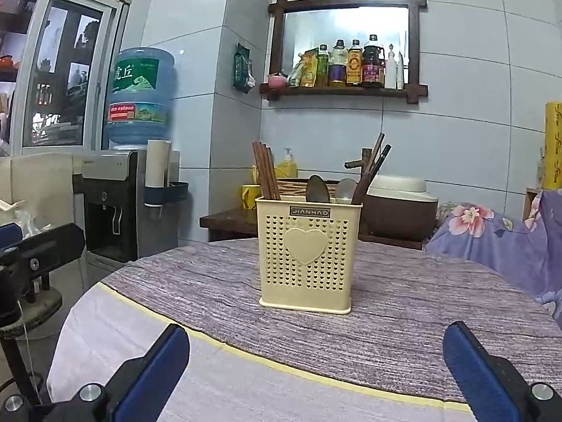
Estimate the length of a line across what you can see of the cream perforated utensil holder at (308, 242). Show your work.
True size ≈ 13.0 cm
Edges: (259, 251), (353, 260)
Apparent size = sqrt((353 - 259)^2 + (260 - 251)^2) = 94 px
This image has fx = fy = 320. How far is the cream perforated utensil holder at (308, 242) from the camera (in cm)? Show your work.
Depth = focal length * true size / apparent size = 320 * 13.0 / 94 = 44.3 cm
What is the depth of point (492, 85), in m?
1.145
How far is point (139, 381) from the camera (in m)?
0.072
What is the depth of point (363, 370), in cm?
30.8
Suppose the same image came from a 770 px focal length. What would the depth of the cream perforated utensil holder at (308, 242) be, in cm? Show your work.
Depth = focal length * true size / apparent size = 770 * 13.0 / 94 = 106.5 cm
